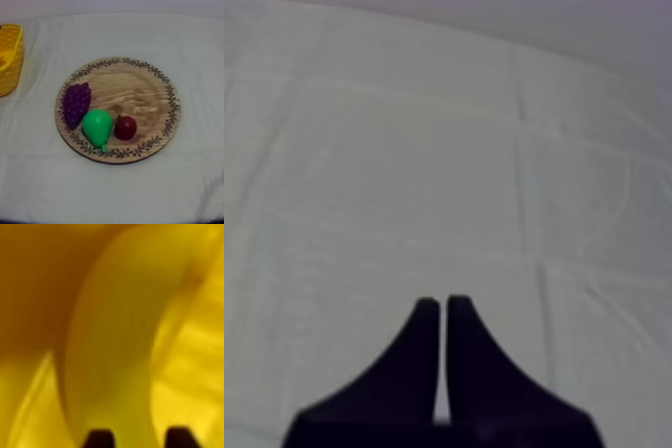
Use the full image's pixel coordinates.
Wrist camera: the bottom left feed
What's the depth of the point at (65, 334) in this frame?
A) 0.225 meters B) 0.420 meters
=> A
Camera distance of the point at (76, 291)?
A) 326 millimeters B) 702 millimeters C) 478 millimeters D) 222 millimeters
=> D
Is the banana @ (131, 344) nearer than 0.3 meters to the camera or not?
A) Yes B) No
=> A
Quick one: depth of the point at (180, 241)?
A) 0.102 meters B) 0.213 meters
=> B
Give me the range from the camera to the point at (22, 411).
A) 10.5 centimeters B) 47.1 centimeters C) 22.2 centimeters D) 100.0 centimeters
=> C
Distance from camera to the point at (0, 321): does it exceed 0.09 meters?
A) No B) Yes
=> B
